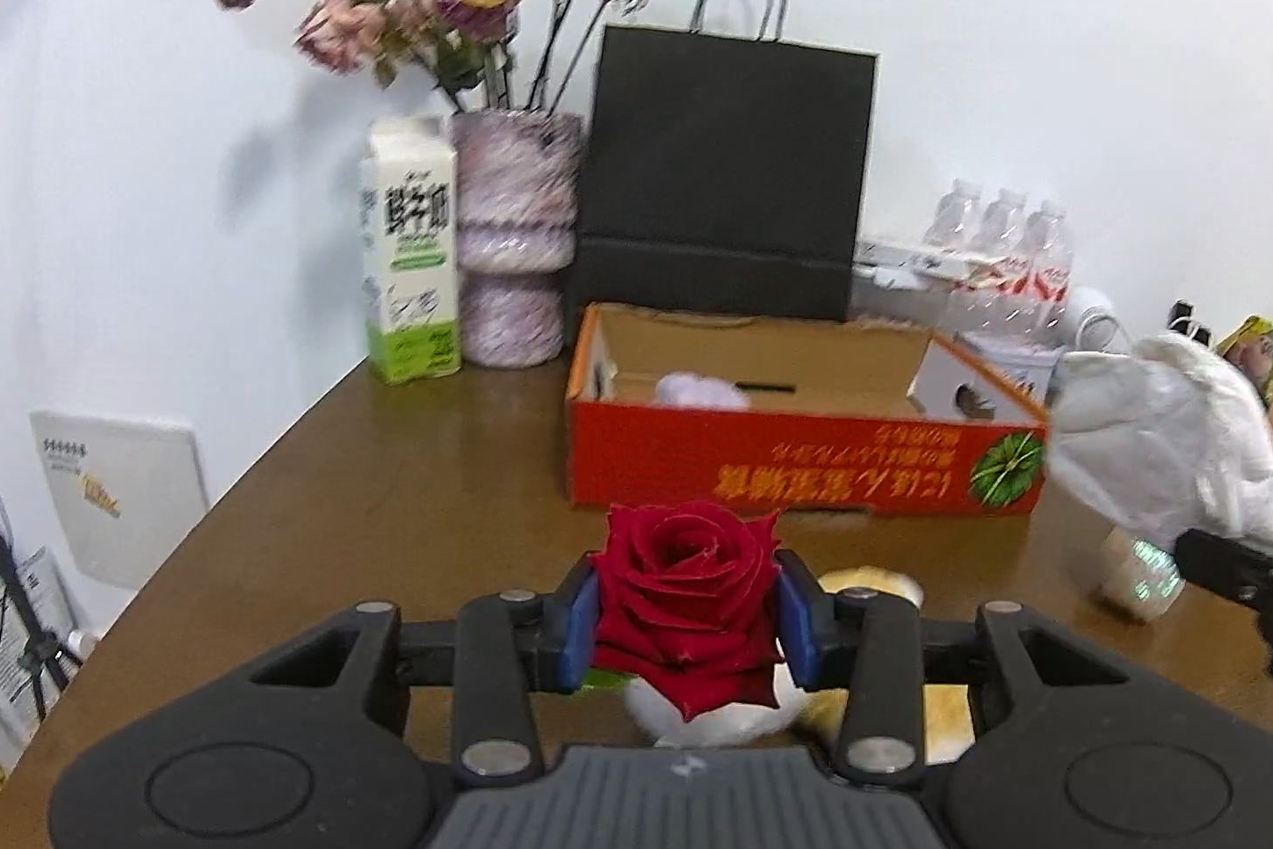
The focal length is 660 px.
In reality, the black paper bag is 25.3 cm wide.
Going straight from the open red cardboard box @ (800, 434) to the black paper bag @ (725, 170) covers 28.7 cm.
Of the two, the milk carton and the open red cardboard box, the farther is the milk carton.
